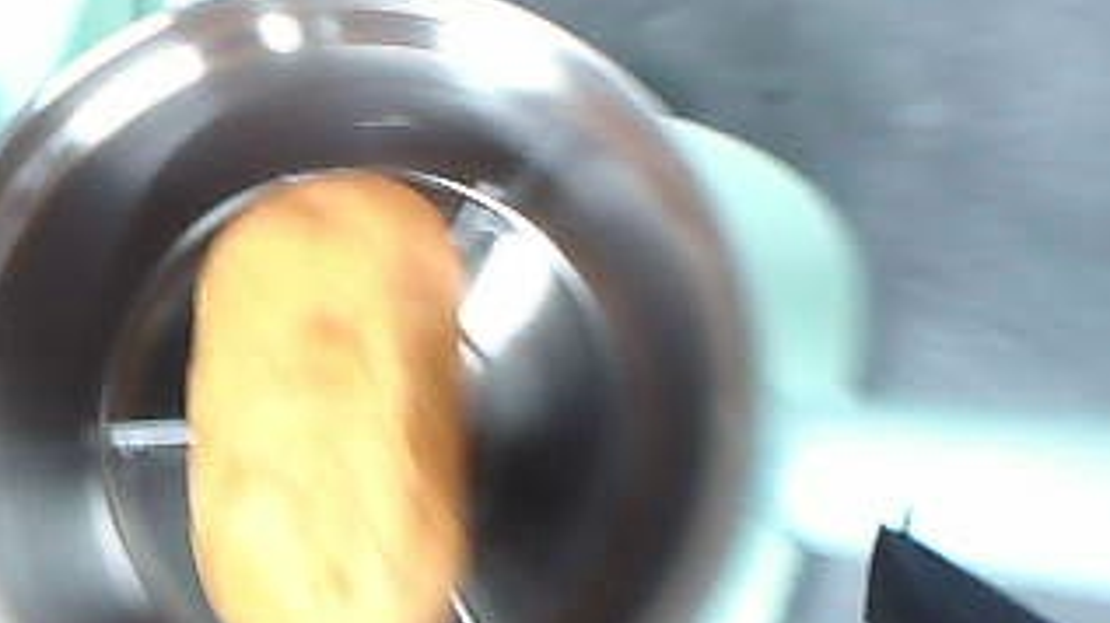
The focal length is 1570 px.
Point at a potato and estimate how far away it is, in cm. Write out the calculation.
Location: (323, 372)
Opposite edges: (195, 432), (464, 425)
Span in pixels = sqrt((464 - 195)^2 + (432 - 425)^2) = 269 px
Real span: about 4.8 cm
Distance = focal length * real span / span in pixels = 1570 * 4.8 / 269 = 28.0 cm
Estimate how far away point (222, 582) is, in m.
0.278
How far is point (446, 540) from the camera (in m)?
0.275
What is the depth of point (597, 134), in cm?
26.9
